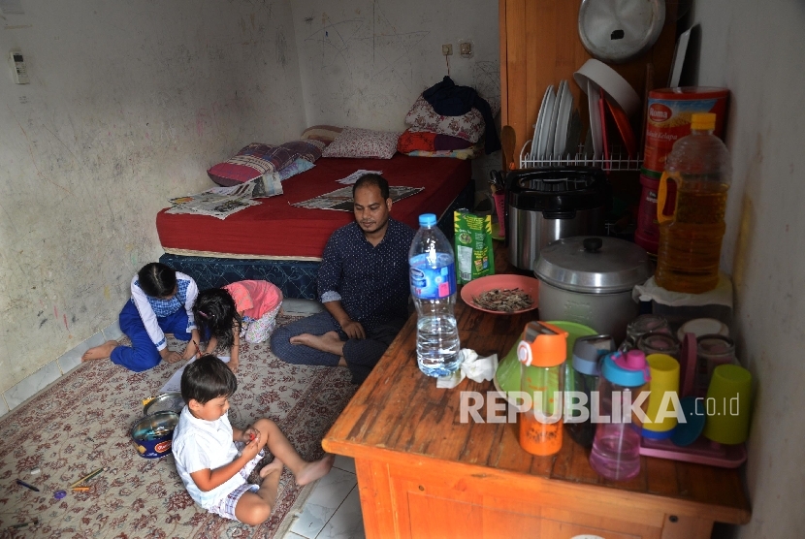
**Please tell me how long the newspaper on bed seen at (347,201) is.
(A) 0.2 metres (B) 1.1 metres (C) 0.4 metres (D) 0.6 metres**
D

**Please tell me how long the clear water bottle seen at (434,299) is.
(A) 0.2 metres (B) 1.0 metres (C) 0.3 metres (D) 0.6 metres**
C

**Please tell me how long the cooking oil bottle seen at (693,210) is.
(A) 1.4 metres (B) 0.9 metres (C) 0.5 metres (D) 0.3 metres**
D

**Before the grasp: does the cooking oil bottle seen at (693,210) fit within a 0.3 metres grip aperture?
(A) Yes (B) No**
A

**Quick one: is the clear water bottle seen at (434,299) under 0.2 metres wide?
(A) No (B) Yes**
B

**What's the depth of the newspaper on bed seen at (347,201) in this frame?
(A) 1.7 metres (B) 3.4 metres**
B

